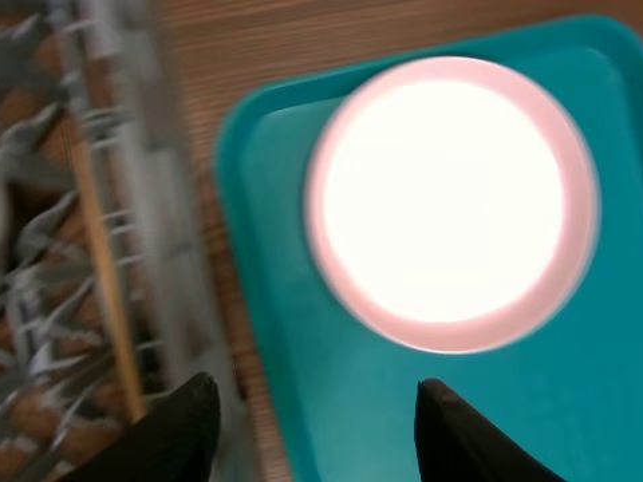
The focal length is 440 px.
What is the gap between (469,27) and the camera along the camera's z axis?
29.2 centimetres

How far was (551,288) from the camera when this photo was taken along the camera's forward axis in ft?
0.922

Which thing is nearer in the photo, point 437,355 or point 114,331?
point 114,331

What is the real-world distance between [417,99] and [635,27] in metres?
0.174

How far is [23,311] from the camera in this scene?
252 mm

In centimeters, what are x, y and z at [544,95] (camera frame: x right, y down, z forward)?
(13.8, -9.0, 26.9)

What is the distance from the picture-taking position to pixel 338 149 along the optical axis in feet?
0.875

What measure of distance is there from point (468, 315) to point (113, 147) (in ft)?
0.801

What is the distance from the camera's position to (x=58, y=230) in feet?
0.836

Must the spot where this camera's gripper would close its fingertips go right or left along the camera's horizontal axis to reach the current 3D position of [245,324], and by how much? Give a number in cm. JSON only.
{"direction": "left", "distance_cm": 4.7}

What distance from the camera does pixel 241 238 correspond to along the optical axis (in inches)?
10.54

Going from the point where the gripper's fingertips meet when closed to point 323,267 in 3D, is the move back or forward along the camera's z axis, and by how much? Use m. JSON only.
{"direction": "forward", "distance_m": 0.168}

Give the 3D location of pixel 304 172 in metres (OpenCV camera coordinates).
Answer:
(-0.011, -0.044, 0.280)

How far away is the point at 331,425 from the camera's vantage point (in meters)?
0.285

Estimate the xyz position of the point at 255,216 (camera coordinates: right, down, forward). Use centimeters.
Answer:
(-4.2, -1.6, 27.7)

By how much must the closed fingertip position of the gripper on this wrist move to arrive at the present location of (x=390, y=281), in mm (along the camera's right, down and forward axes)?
(46, -8, 186)

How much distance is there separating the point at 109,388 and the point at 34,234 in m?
0.102

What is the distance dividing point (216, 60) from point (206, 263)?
12.9cm

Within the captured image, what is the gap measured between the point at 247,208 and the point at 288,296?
0.204ft

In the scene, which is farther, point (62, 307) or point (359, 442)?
point (359, 442)

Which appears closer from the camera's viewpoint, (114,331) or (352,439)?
(114,331)

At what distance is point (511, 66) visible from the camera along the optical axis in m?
0.292

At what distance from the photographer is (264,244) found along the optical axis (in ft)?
0.913

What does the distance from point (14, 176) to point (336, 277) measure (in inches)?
8.01

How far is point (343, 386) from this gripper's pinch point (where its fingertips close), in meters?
0.200
